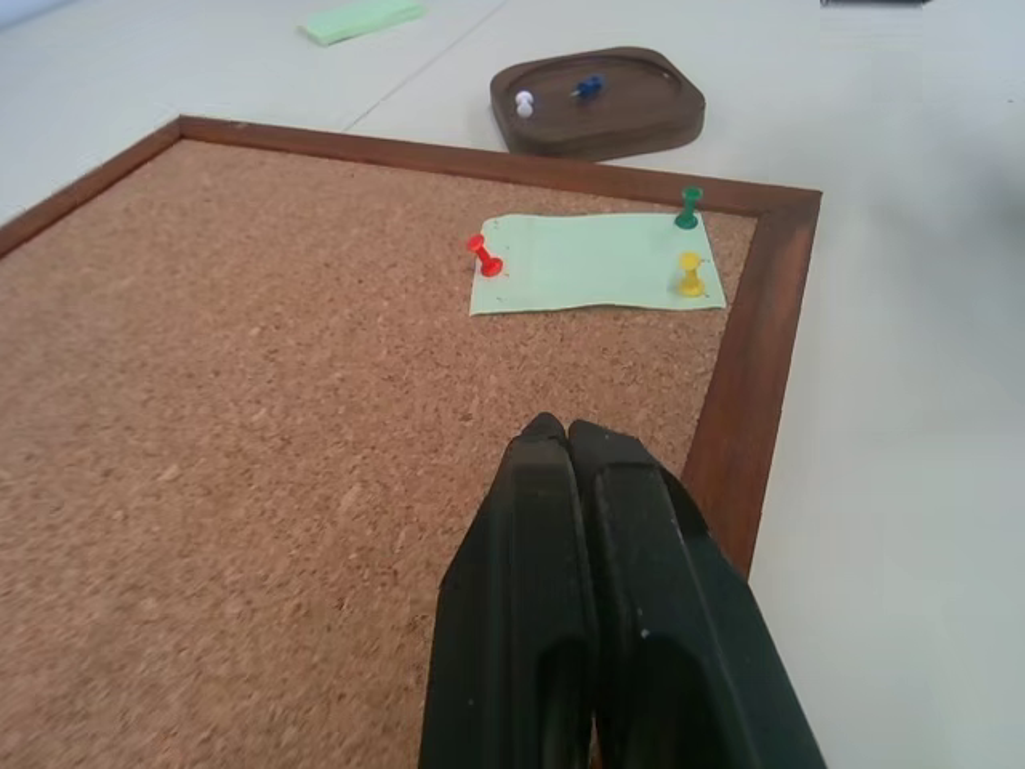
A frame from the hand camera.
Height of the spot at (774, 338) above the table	0.015 metres
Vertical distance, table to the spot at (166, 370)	0.016 metres
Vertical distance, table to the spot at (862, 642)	0.000 metres
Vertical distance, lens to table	0.135 metres
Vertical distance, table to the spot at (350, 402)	0.015 metres
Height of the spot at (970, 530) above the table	0.000 metres
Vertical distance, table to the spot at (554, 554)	0.077 metres
